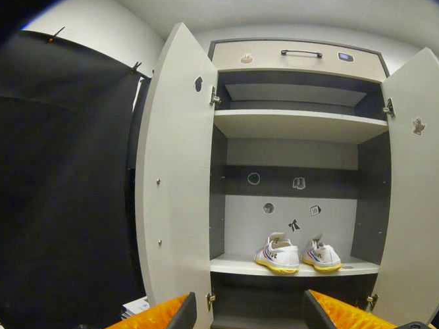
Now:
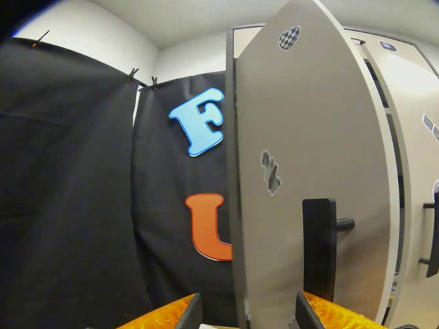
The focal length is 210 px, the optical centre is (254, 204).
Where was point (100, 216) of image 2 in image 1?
[97, 189]
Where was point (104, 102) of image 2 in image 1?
[108, 92]
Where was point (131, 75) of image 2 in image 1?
[135, 69]
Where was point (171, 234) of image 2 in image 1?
hidden
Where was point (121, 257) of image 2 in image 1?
[111, 225]
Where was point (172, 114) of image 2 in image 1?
hidden
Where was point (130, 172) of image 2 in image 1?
[126, 154]
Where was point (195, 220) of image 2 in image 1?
hidden
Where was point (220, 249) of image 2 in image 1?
hidden
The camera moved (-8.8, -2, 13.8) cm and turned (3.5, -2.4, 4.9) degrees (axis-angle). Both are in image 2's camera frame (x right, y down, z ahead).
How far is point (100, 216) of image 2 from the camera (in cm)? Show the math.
In image 1: (97, 189)
Lens distortion: too large to triangulate
Estimated depth ≈ 62.1 cm
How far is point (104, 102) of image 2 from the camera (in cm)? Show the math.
In image 1: (108, 92)
Lens distortion: too large to triangulate
Estimated depth ≈ 60.3 cm
